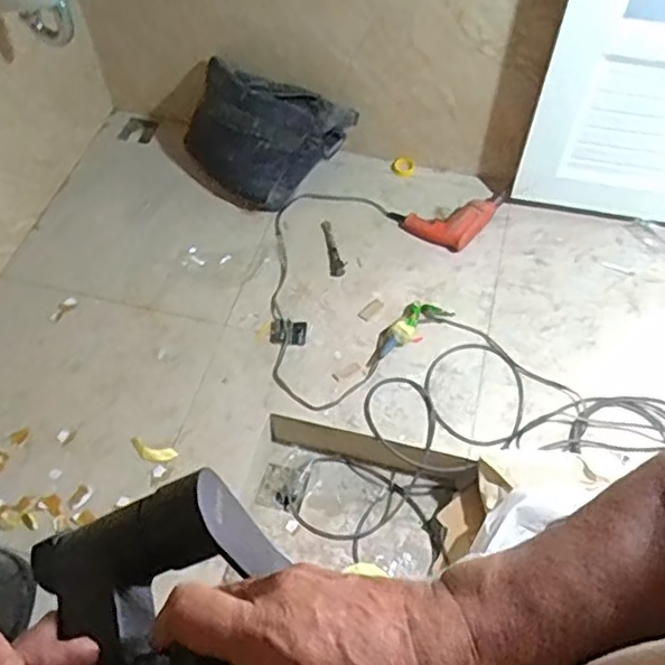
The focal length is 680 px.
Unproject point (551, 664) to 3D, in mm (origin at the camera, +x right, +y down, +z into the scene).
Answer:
(92, 140, 286)

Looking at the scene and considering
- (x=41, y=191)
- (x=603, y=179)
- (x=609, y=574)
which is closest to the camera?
(x=609, y=574)

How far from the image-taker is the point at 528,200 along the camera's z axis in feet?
5.789

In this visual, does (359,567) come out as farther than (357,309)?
No

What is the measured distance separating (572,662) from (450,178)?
1668mm

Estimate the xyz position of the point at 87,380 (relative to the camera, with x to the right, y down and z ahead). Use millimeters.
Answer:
(-548, 107, 1516)

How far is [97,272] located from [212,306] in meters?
0.421

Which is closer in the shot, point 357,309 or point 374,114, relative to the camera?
point 357,309

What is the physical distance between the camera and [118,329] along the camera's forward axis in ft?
5.232

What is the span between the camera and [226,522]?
351 mm

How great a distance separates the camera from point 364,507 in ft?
4.729

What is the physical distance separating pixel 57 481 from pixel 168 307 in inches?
18.61

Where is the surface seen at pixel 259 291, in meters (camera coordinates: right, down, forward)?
(-0.177, -0.099, 1.635)

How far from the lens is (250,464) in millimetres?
1450

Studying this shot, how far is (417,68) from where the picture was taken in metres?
1.659

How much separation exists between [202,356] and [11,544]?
53.3 centimetres

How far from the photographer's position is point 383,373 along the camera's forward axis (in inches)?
58.78

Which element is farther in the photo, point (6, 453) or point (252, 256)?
point (252, 256)

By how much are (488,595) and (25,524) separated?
122.2cm

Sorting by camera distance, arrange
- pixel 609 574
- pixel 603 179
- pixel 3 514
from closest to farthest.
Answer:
pixel 609 574
pixel 3 514
pixel 603 179

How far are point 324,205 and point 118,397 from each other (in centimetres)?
72.1

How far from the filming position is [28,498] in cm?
135.4

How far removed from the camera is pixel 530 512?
1.241 metres
